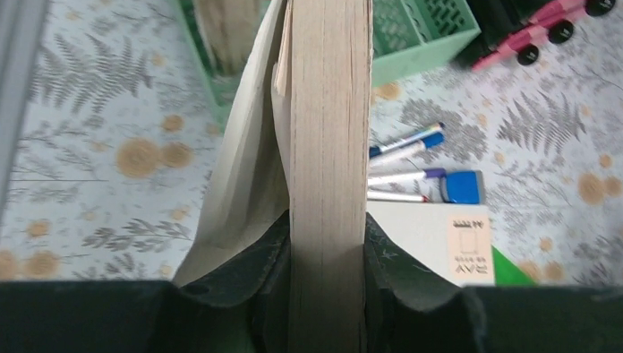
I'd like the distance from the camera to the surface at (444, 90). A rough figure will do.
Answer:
about 53 centimetres
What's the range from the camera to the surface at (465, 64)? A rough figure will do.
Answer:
about 52 centimetres
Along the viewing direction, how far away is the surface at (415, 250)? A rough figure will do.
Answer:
about 46 centimetres
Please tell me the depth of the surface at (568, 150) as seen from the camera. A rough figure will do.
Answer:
about 54 centimetres
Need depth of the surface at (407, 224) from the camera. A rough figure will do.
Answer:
about 47 centimetres
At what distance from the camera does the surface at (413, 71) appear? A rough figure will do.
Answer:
about 50 centimetres
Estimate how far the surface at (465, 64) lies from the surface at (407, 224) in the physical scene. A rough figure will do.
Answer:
about 24 centimetres
